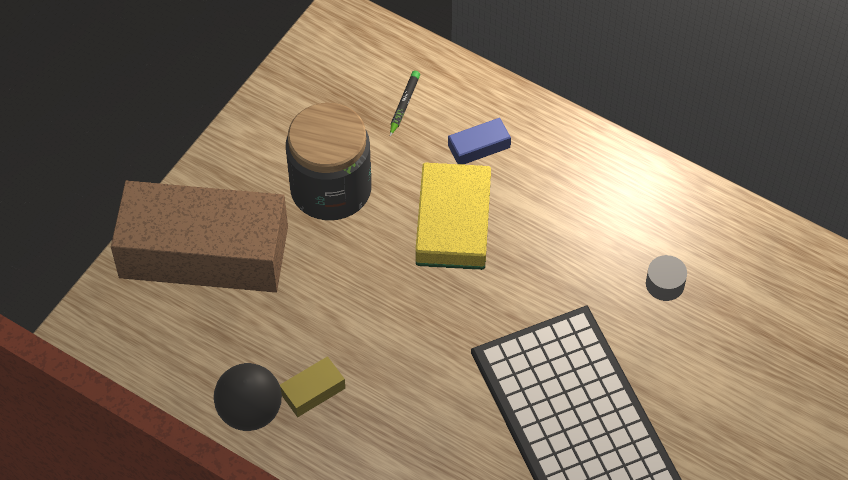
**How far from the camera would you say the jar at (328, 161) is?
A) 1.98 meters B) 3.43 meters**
A

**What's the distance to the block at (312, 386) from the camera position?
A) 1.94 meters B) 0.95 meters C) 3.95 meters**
A

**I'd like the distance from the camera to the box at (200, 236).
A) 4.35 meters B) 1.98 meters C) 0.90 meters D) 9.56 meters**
B

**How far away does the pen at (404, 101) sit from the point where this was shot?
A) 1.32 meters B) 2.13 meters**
B

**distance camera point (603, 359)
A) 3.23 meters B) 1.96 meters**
B

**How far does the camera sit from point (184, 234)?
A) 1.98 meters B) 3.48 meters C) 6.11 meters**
A

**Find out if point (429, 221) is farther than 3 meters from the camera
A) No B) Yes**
A

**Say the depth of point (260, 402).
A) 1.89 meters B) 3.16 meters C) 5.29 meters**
A

